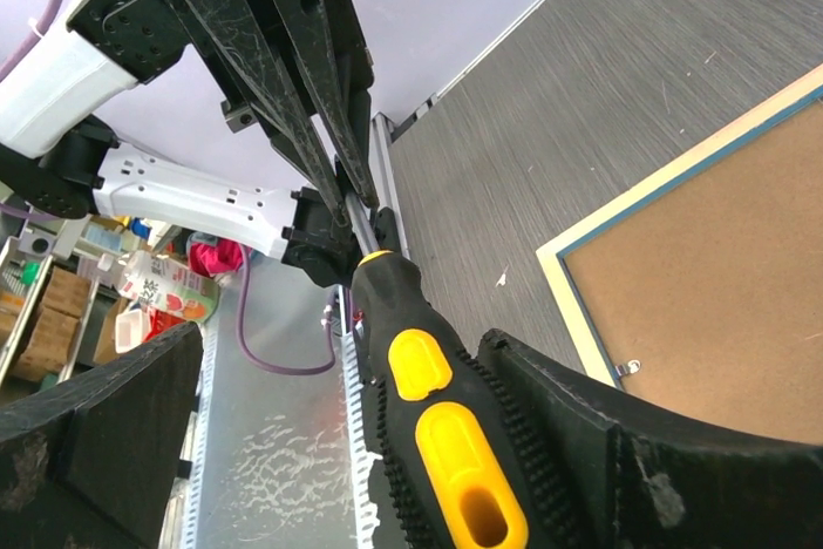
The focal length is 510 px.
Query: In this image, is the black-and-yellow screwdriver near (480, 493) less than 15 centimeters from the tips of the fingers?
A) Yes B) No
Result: A
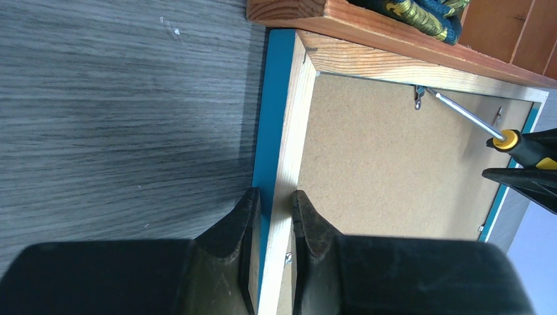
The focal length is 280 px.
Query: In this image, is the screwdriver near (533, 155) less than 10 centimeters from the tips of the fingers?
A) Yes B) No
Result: B
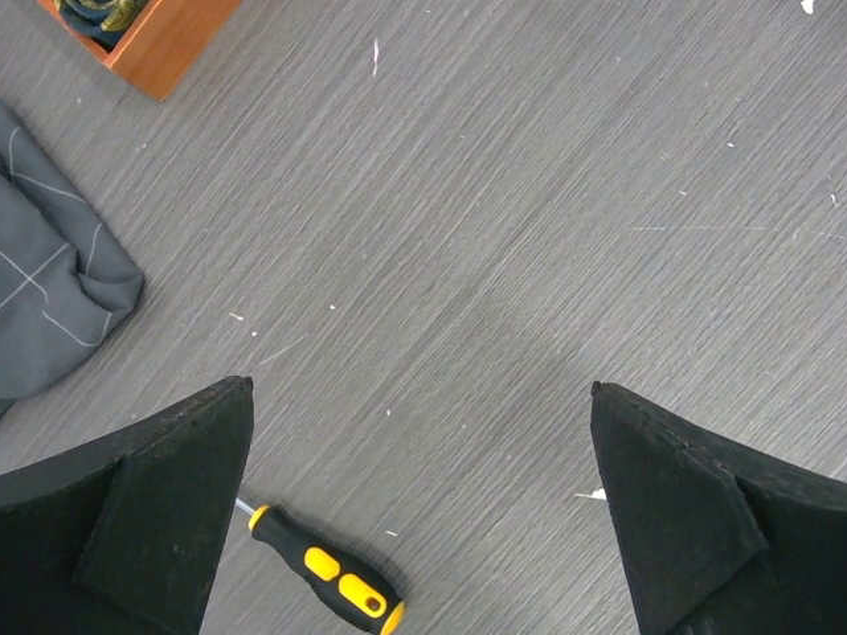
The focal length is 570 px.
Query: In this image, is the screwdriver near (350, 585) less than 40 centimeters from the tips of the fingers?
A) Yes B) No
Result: A
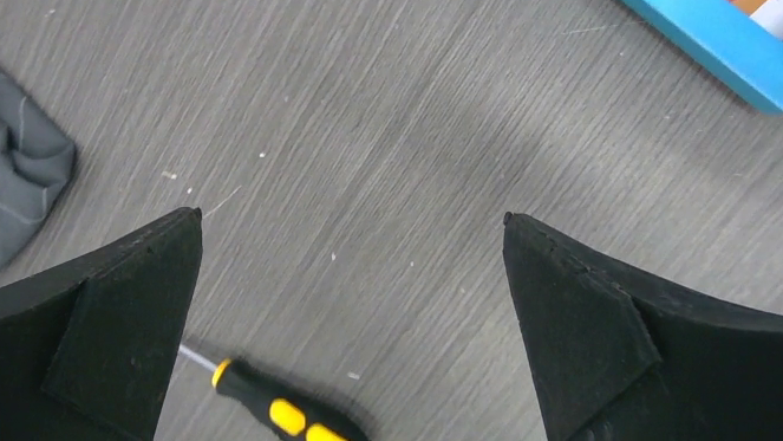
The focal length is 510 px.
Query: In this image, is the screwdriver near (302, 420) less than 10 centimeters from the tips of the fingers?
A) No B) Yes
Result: A
